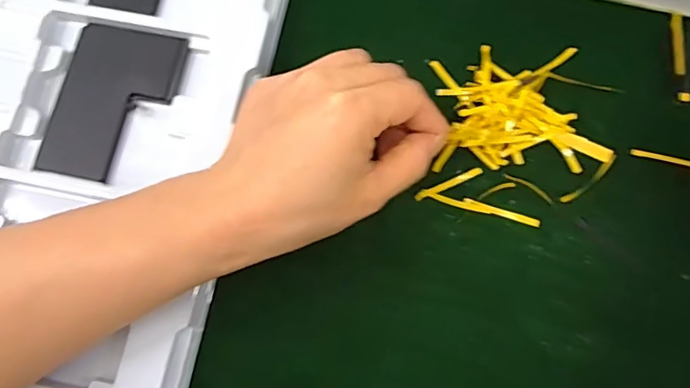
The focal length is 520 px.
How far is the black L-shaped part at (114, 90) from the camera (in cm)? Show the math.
Edge pixels: (140, 30), (84, 179)
Real size: about 8.9 cm
Apparent size = sqrt((140 - 84)^2 + (179 - 30)^2) = 159 px
Distance from the camera = focal length * real size / apparent size = 520 * 8.9 / 159 = 29.1 cm
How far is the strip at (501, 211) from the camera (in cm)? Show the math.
Edge pixels: (464, 203), (539, 225)
Real size: about 4.3 cm
Apparent size = sqrt((539 - 464)^2 + (225 - 203)^2) = 78 px
Distance from the camera = focal length * real size / apparent size = 520 * 4.3 / 78 = 28.7 cm
